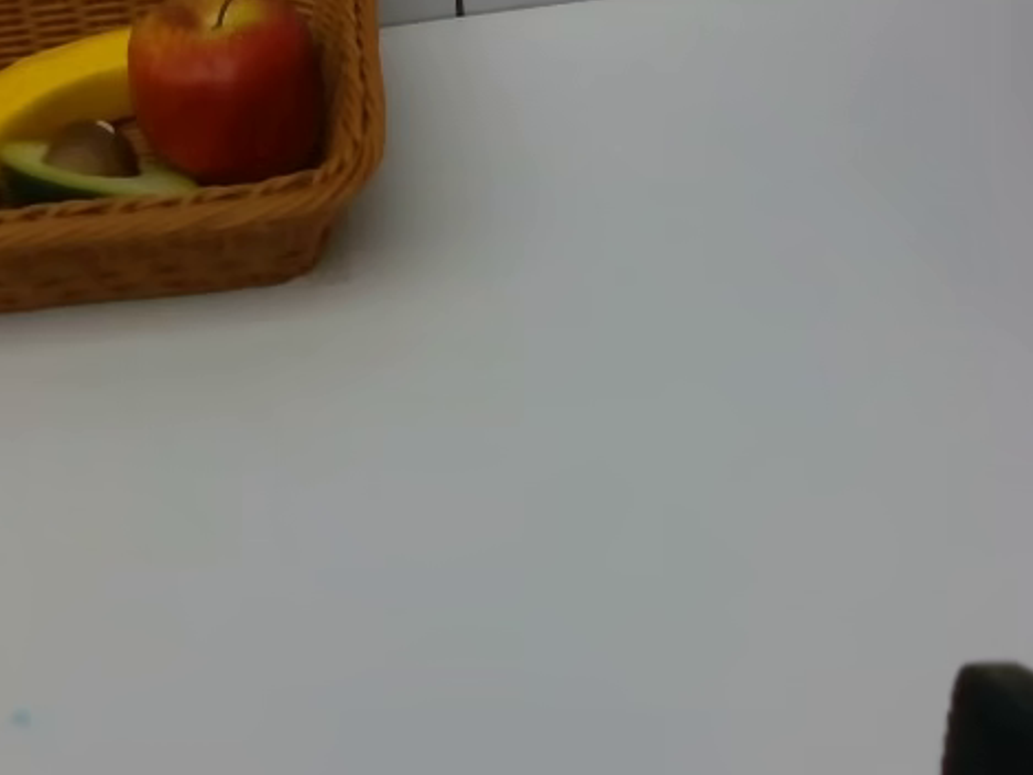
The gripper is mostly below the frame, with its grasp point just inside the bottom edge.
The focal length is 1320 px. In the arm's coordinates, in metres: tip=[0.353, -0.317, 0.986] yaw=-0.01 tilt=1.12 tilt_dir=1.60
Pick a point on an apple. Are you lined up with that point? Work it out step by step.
Apple: at (225, 82)
Going straight down, the gripper lands: below the picture
Gap right in the picture: about -0.079 m
Gap up in the picture: about 0.374 m
Picture right, in the arm's axes = (cos(yaw), sin(yaw)) = (cos(-0.01), sin(-0.01)) = (1.000, -0.010)
Picture up, in the arm's axes = (-sin(yaw), cos(yaw)) = (0.010, 1.000)
Move = gap right * picture right + gap up * picture up = -0.079 * (1.000, -0.010) + 0.374 * (0.010, 1.000) = (-0.075, 0.375) m
Goal = tip + move = (0.353, -0.317) + (-0.075, 0.375) = (0.278, 0.058) m
Length of the move = sqrt((-0.075)^2 + 0.375^2) = 0.382 m
Lined up (within 0.02 m)? 0.382 >= 0.02, so no
